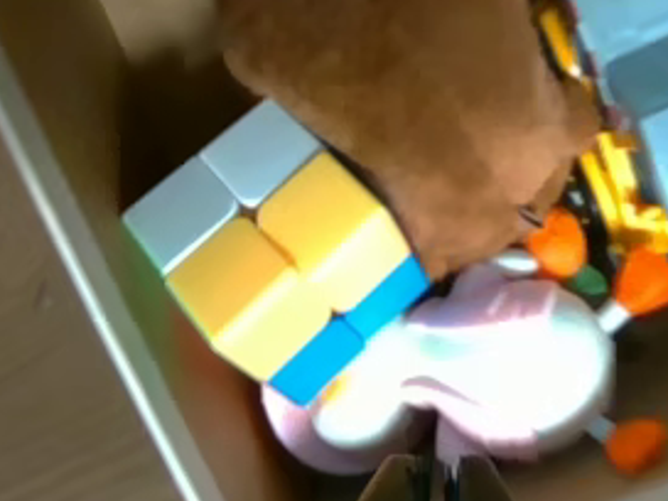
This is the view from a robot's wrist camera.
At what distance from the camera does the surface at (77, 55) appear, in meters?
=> I'd say 0.217 m.
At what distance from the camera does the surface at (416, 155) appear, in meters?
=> I'd say 0.189 m.
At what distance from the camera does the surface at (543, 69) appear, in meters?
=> I'd say 0.197 m.
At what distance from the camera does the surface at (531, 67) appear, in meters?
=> I'd say 0.194 m.
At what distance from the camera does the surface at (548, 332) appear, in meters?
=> I'd say 0.200 m.
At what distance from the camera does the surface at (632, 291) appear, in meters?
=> I'd say 0.218 m.
